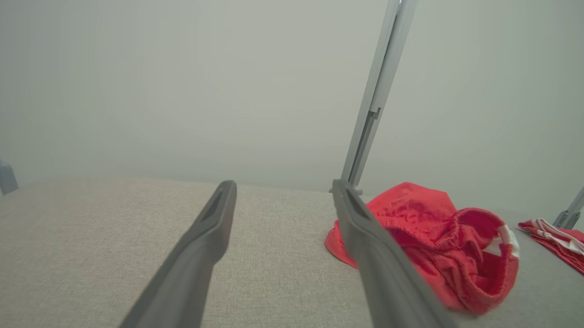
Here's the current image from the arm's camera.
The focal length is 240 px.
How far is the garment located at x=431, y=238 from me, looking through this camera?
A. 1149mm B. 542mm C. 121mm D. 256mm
D
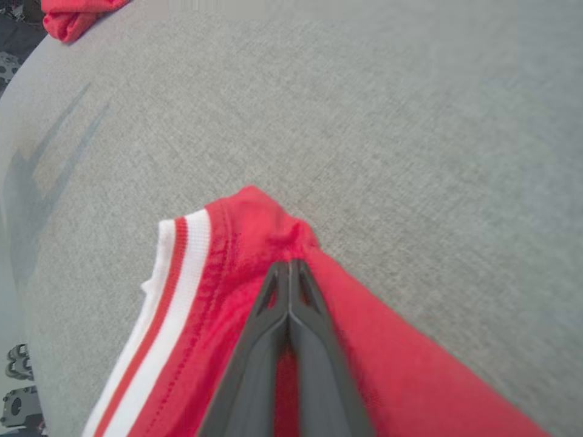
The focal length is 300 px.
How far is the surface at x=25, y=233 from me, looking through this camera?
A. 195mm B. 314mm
A
